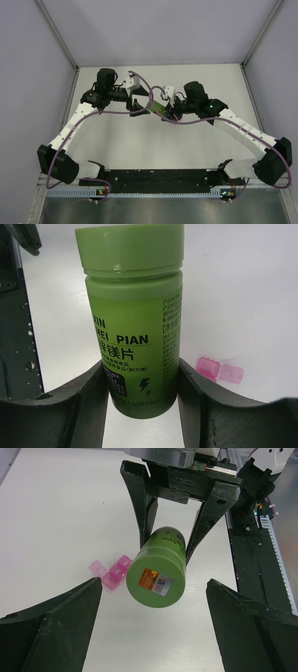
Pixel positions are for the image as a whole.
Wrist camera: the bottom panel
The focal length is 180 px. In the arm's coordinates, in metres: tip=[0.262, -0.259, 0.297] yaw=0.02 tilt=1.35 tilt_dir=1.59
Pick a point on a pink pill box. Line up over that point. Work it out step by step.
Pink pill box: at (111, 574)
Where the gripper would land: (152, 583)
Gap right in the image ≈ -0.106 m
Gap up in the image ≈ 0.119 m
Image right, in the arm's axes = (cos(yaw), sin(yaw)) = (cos(0.02), sin(0.02)) = (1.000, 0.020)
Image up, in the arm's axes = (-sin(yaw), cos(yaw)) = (-0.020, 1.000)
Move = gap right × image right + gap up × image up = -0.106 × (1.000, 0.020) + 0.119 × (-0.020, 1.000) = (-0.108, 0.117) m
Target = tip + move = (0.262, -0.259) + (-0.108, 0.117) = (0.154, -0.142) m
Length of the move = √((-0.108)² + 0.117²) = 0.159 m
Lined up before moving (within 0.02 m)? 0.159 ≥ 0.02, so no
